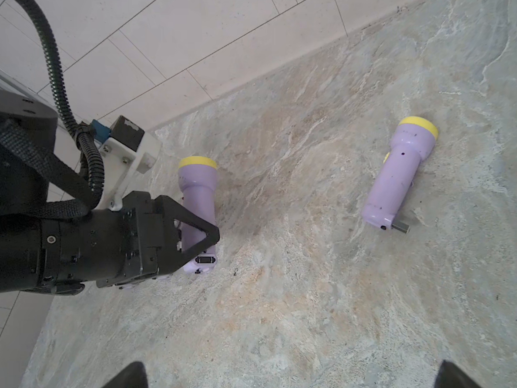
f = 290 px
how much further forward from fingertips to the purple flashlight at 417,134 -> About 26.8 centimetres, forward only.
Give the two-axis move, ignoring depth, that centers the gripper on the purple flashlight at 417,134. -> The offset is 14.5 centimetres right and 0.9 centimetres up.
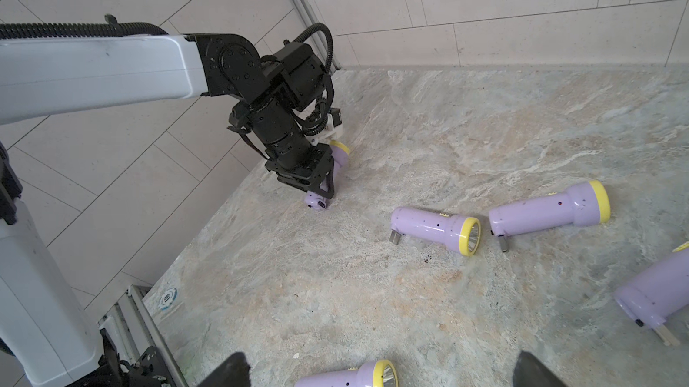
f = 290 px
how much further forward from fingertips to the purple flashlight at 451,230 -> About 24.9 centimetres, forward only.
